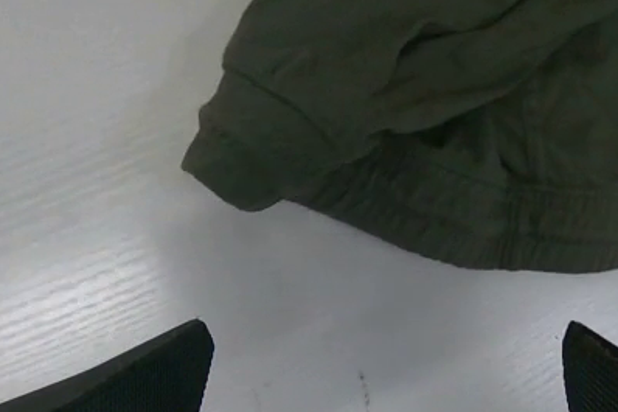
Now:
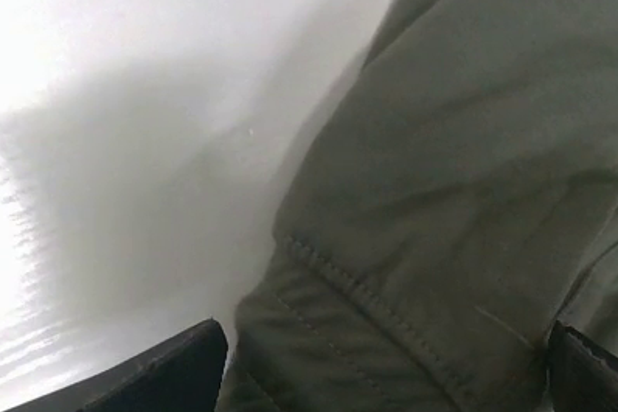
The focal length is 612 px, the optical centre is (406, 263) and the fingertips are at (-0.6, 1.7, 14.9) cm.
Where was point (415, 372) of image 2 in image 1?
[303, 121]
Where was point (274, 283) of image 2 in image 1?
[224, 91]
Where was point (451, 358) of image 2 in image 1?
[323, 114]
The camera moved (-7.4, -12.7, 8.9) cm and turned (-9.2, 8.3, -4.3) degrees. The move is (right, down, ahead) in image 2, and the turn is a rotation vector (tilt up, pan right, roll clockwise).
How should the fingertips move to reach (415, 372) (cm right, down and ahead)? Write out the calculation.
In image 1: (303, 121)
Lens distortion: small
Without the rotation = (303, 121) rotated by (9.2, -8.3, 4.3) degrees = (216, -7)
Shift in y = -7 - 372 = -379 px
Pixels from centre = -7 - 263 = -270 px
Depth = (focal length · move down - pixels from centre · move ahead) / shift = (612 · (-12.7) - (-270) · 8.9) / (-379) = (-7772.4 - (-2403)) / (-379) = -5369.4 / (-379) = 14.2 cm
Right of the camera = (x - centre x) · depth / focal length = (415 - 406) · 14.2 / 612 = 0.2 cm
Down from the camera = (y - centre y) · depth / focal length = (372 - 263) · 14.2 / 612 = 2.5 cm
From the fingertips = (right, down, depth) - fingertips = (0.2, 2.5, 14.2) - (-0.6, 1.7, 14.9) = (0.8, 0.8, -0.7) cm
Would the fingertips close on that exact spot? yes
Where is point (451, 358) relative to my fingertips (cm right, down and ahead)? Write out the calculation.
In image 1: (323, 114)
Lens distortion: small
Without the rotation = (323, 114) rotated by (9.2, -8.3, 4.3) degrees = (239, -12)
Shift in y = -12 - 358 = -370 px
Pixels from centre = -12 - 263 = -275 px
Depth = (focal length · move down - pixels from centre · move ahead) / shift = (612 · (-12.7) - (-275) · 8.9) / (-370) = (-7772.4 - (-2447.5)) / (-370) = -5324.9 / (-370) = 14.4 cm
Right of the camera = (x - centre x) · depth / focal length = (451 - 406) · 14.4 / 612 = 1.1 cm
Down from the camera = (y - centre y) · depth / focal length = (358 - 263) · 14.4 / 612 = 2.2 cm
From the fingertips = (right, down, depth) - fingertips = (1.1, 2.2, 14.4) - (-0.6, 1.7, 14.9) = (1.7, 0.5, -0.5) cm
Would the fingertips close on that exact spot? yes
